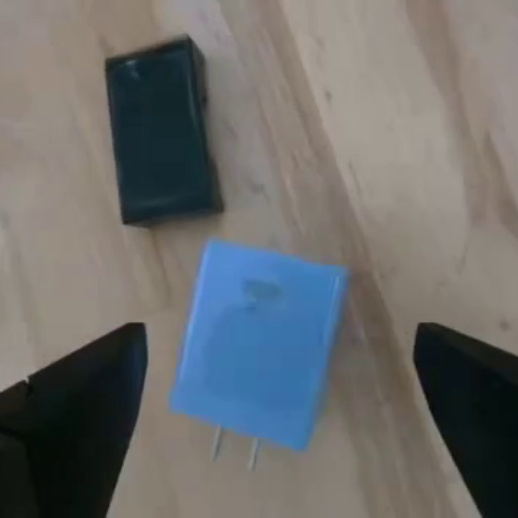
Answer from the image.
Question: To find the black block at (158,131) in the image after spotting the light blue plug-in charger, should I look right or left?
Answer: left

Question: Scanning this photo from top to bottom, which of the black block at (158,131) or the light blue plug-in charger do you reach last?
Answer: the light blue plug-in charger

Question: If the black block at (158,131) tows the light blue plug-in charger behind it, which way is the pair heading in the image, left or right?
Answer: left

